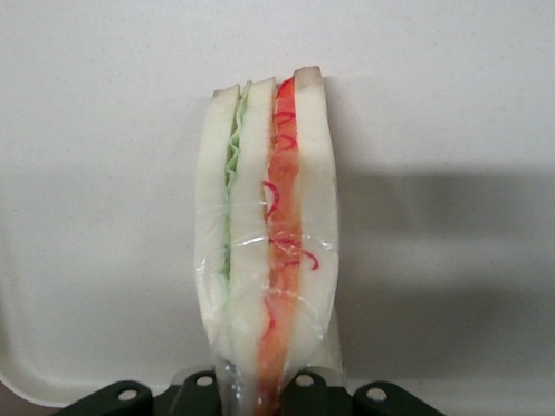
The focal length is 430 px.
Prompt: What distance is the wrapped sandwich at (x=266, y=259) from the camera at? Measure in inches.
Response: 5.8 in.

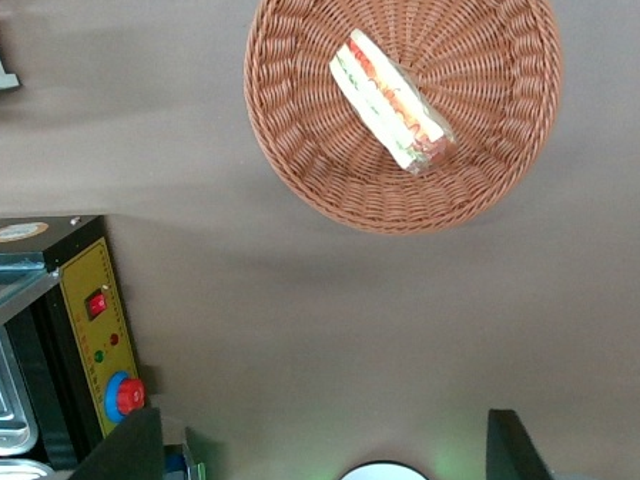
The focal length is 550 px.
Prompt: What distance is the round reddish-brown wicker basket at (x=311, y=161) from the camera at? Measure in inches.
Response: 22.7 in.

